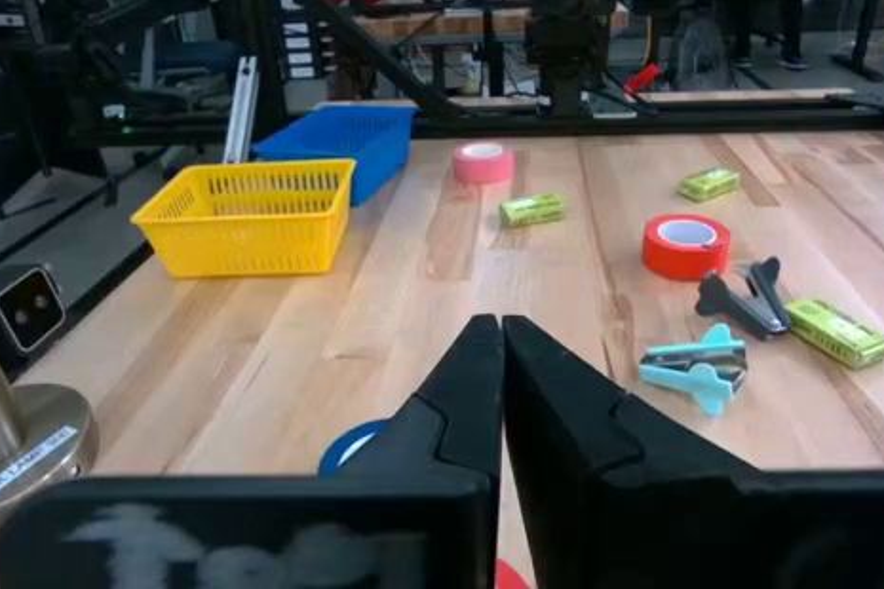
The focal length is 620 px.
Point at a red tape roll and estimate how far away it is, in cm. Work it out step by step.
Pixel: (687, 240)
Edges: (643, 247), (729, 247)
Size in the image = 729 - 643 = 86 px
Physical size ≈ 5.8 cm
Depth = focal length × physical size / size in the image = 620 × 5.8 / 86 = 41.8 cm
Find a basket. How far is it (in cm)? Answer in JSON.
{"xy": [242, 219], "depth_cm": 45.1}
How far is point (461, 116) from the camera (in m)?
0.761
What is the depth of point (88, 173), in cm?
351.7
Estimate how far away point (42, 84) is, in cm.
71.9
